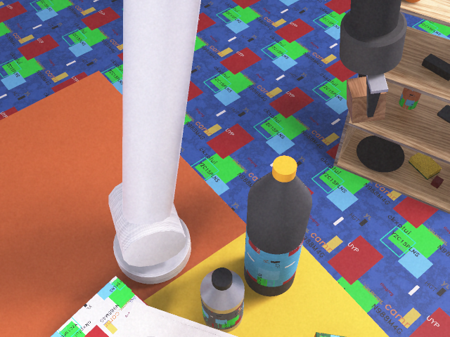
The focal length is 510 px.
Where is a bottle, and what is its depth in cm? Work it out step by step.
Position in the image: (222, 299)
Edge pixels: (201, 300), (243, 300)
Size in the image = 243 - 201 = 42 px
True size ≈ 6.2 cm
Depth = focal length · true size / size in the image = 510 · 6.2 / 42 = 75.3 cm
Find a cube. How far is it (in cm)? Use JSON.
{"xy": [360, 102], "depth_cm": 75.5}
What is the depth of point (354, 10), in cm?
62.8
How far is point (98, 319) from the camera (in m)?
0.77
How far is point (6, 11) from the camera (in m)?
2.77
